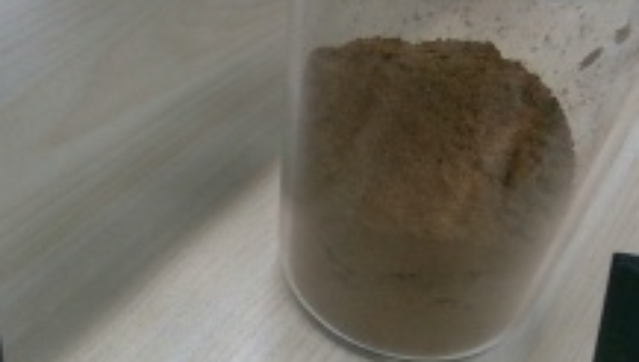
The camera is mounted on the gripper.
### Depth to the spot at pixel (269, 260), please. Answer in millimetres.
roughly 171 millimetres

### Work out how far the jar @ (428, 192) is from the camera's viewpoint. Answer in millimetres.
roughly 119 millimetres

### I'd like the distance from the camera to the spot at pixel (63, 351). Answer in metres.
roughly 0.143 metres

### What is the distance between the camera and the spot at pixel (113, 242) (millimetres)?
roughly 171 millimetres

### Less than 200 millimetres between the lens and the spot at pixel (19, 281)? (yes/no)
yes

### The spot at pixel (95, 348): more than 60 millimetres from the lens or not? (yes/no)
yes

